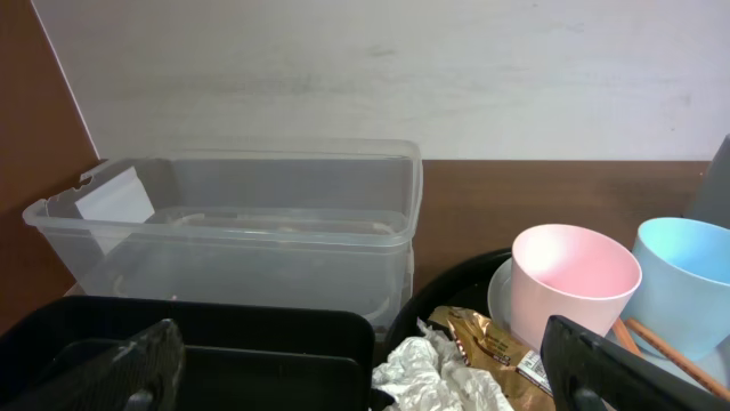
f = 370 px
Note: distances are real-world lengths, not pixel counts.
[INFO] line length pixel (518, 280) to pixel (653, 388): 20.0 centimeters
[INFO] farthest of pixel (653, 388) and pixel (518, 280): Pixel (518, 280)
[INFO] est. distance pixel (253, 369) to pixel (560, 117): 54.7 centimeters
[INFO] real distance pixel (580, 89) to pixel (42, 86): 79.7 centimeters
[INFO] farther object (pixel (42, 86) | pixel (253, 369)): Pixel (42, 86)
